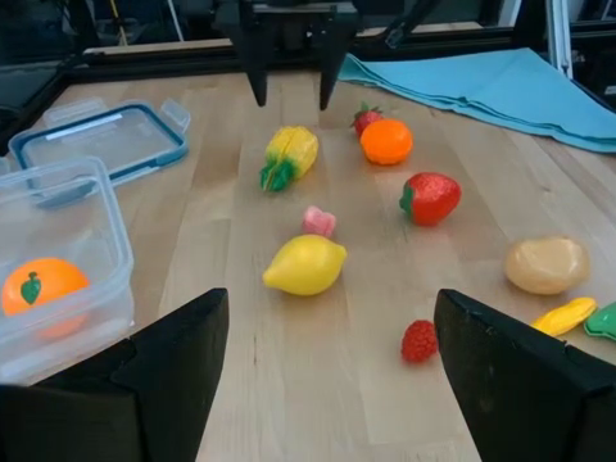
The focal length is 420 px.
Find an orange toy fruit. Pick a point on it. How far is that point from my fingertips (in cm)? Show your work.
Where the fingertips would meet: pixel (335, 308), depth ≈ 11.0 cm
Orange toy fruit: pixel (388, 135), depth ≈ 41.9 cm
Ahead = object depth - fingertip depth = 41.9 - 11.0 = 30.9 cm
Right of the fingertips ≈ 8.2 cm
Down from the fingertips ≈ -12.0 cm
Distance = √(ahead² + right² + down²) = √(30.9² + 8.2² + (-12.0)²) = 34.1 cm
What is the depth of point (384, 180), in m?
0.417
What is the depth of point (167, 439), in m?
0.069
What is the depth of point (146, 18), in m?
2.400
